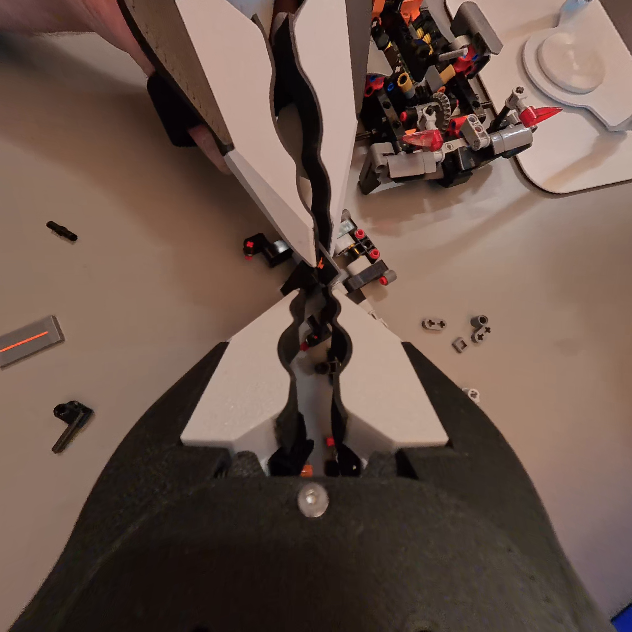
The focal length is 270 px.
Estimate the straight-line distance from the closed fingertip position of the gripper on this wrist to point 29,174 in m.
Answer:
0.198

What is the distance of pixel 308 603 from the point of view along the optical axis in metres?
0.038

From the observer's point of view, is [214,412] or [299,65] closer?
[214,412]

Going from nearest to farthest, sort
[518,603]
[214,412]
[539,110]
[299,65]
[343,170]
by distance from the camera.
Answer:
1. [518,603]
2. [214,412]
3. [299,65]
4. [343,170]
5. [539,110]

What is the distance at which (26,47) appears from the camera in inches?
7.33

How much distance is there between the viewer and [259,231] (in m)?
0.179

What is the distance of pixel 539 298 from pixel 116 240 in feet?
0.957

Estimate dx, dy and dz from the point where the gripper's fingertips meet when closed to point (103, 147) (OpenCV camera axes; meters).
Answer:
(-0.143, -0.099, 0.026)

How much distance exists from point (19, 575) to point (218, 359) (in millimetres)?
162

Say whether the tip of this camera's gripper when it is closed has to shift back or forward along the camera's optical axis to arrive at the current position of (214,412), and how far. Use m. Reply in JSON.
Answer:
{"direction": "back", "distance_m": 0.083}

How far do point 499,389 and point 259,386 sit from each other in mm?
172

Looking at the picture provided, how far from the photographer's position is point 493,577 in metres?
0.041

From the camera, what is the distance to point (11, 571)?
0.128 meters

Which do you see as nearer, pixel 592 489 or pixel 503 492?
pixel 503 492

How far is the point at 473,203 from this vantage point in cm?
20.4

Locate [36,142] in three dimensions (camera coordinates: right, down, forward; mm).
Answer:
(-183, -114, 174)

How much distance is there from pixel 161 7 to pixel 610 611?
13.84 inches

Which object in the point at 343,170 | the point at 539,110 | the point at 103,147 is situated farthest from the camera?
the point at 103,147

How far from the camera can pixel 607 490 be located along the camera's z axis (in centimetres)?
16.9

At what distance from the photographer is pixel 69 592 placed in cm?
4.2

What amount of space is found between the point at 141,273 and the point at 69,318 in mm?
46

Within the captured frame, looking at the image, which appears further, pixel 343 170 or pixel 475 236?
pixel 475 236

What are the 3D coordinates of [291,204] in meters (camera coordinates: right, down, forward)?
(-0.011, -0.049, 0.117)

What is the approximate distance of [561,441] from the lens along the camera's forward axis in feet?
0.567

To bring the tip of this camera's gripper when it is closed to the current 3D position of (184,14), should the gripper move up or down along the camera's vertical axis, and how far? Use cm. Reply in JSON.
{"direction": "up", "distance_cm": 7.9}

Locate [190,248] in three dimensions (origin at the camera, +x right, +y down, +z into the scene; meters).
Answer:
(-0.081, -0.044, 0.172)

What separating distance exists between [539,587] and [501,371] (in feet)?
0.545
